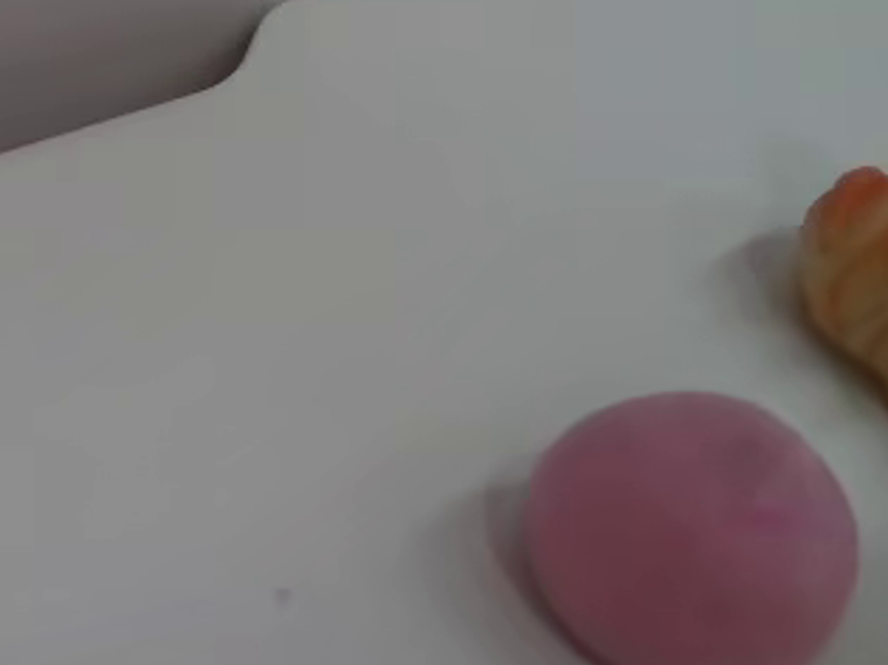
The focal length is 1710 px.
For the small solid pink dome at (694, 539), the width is 6.4 cm.
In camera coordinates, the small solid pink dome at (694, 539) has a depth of 32.9 cm.
